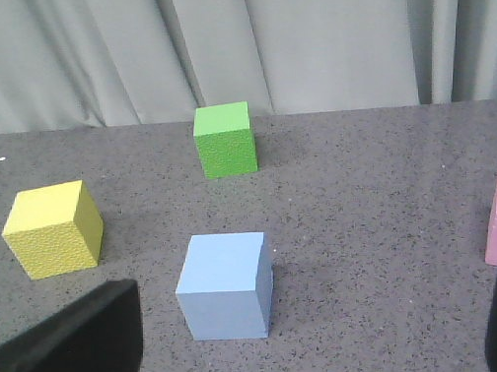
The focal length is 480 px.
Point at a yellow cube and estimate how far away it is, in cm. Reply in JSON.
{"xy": [53, 227], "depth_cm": 42.6}
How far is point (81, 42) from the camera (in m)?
0.610
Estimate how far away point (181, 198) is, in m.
0.536
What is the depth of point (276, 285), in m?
0.427
